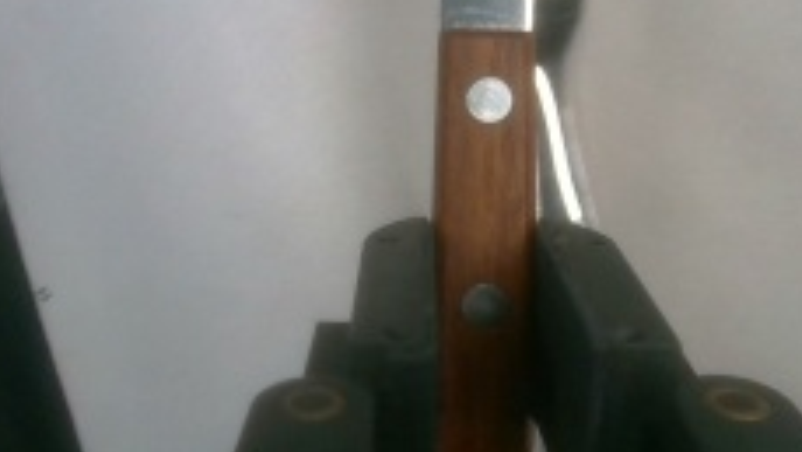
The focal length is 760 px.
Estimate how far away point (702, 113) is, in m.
0.153
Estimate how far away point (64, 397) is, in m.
0.154
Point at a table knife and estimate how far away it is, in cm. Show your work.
Pixel: (485, 183)
Edge pixels: (435, 227), (533, 228)
Size in the image = sqrt((533 - 435)^2 + (228 - 227)^2) = 98 px
Real size: about 1.1 cm
Depth = focal length * real size / size in the image = 760 * 1.1 / 98 = 8.5 cm
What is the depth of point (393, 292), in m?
0.079
